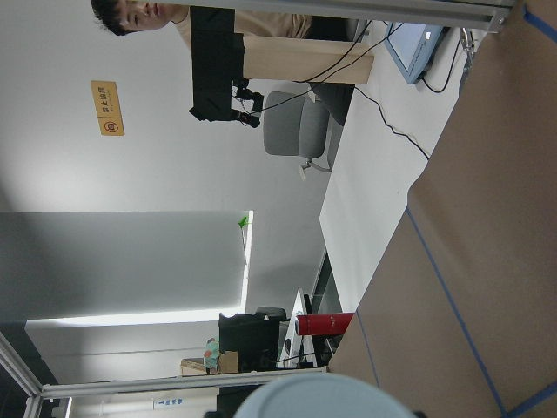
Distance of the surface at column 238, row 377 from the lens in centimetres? 130cm
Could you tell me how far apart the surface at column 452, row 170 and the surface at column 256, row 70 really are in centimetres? 74cm
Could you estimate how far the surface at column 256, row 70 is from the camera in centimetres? 121cm
